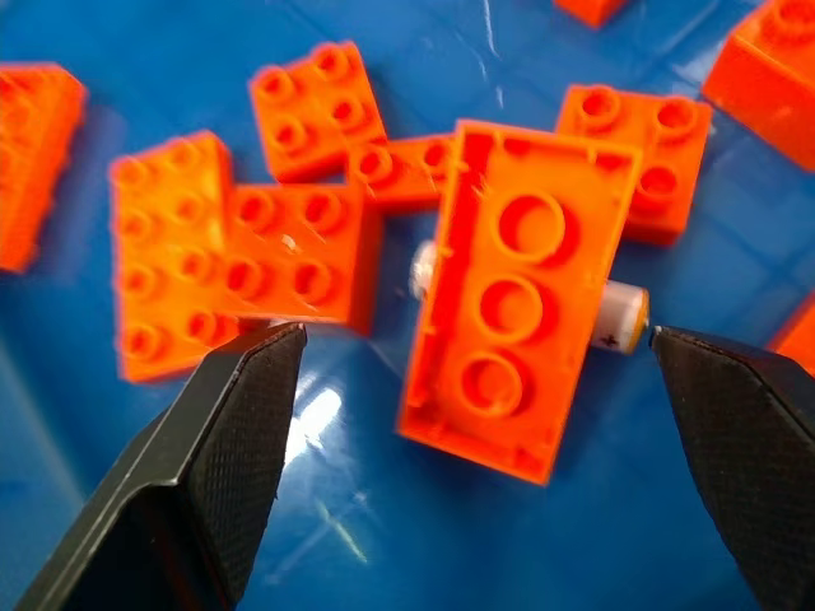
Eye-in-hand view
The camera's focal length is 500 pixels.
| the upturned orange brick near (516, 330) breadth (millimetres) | 32 |
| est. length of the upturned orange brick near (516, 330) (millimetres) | 66 |
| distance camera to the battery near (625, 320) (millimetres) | 103 |
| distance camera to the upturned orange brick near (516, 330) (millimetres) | 97 |
